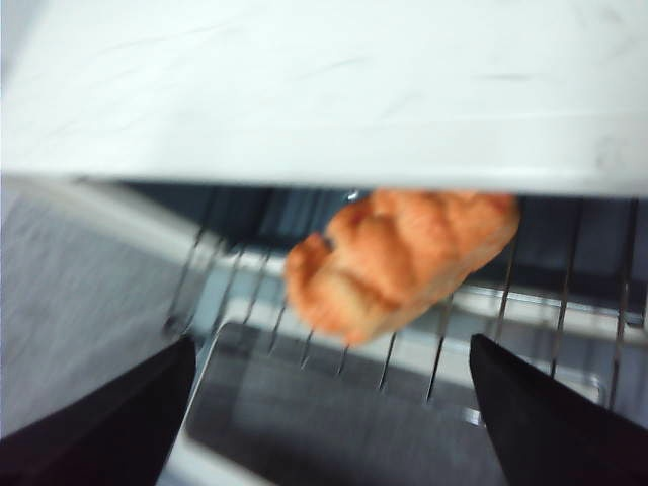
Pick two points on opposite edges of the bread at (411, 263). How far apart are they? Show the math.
Real size ≈ 5.6 cm
Endpoints: (364, 196), (437, 301)
Size in the image = √((437 - 364)² + (301 - 196)²) = 128 px
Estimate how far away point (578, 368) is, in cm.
23.8
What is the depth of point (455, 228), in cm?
17.4
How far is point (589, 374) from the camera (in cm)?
23.4
